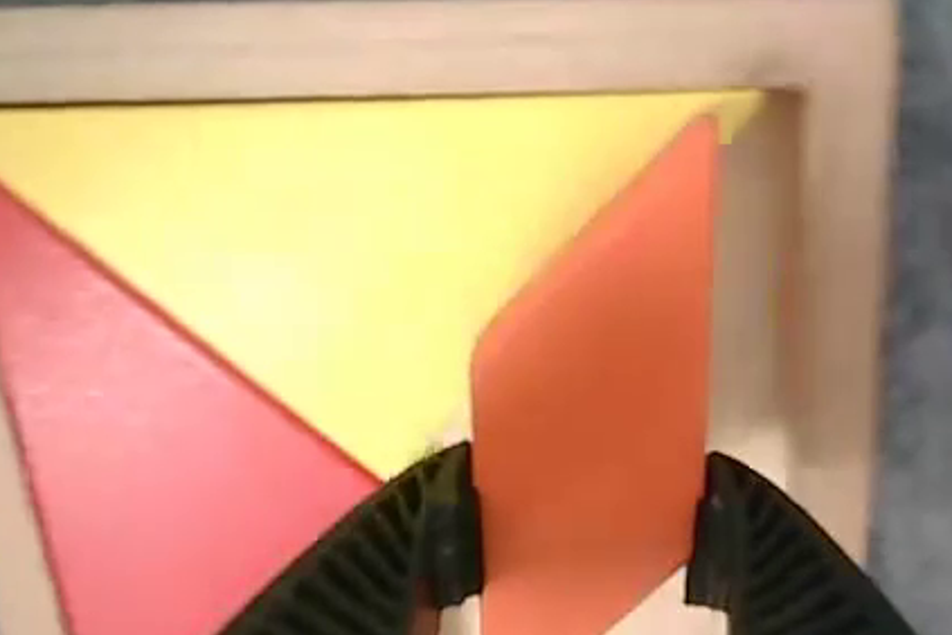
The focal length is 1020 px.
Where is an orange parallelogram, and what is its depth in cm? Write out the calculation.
Pixel: (595, 437)
Endpoints: (471, 414), (704, 426)
Apparent size = √((704 - 471)² + (426 - 414)²) = 233 px
Actual size ≈ 2.7 cm
Distance from the camera = focal length × actual size / apparent size = 1020 × 2.7 / 233 = 11.8 cm
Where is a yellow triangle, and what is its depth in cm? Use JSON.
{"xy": [338, 257], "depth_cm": 12.9}
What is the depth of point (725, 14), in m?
0.118
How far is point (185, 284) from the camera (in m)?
0.131
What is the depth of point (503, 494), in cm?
12.1
